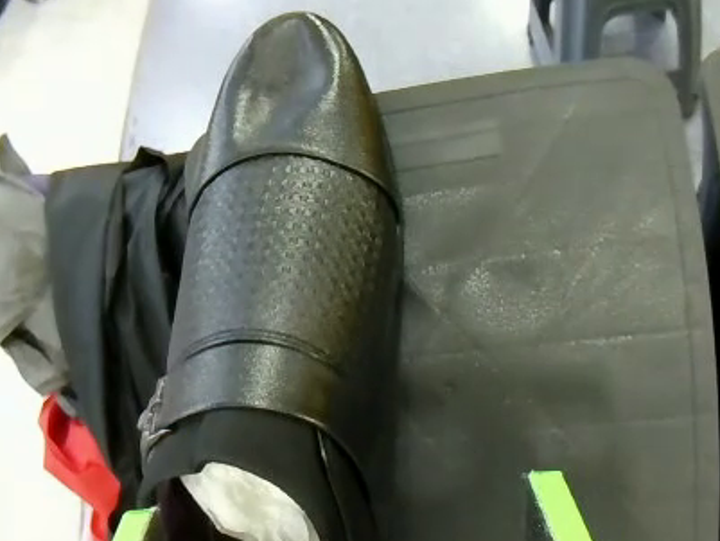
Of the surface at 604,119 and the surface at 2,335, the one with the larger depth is the surface at 2,335.
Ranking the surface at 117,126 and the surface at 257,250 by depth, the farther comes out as the surface at 117,126.
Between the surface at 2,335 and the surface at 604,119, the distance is 676mm.
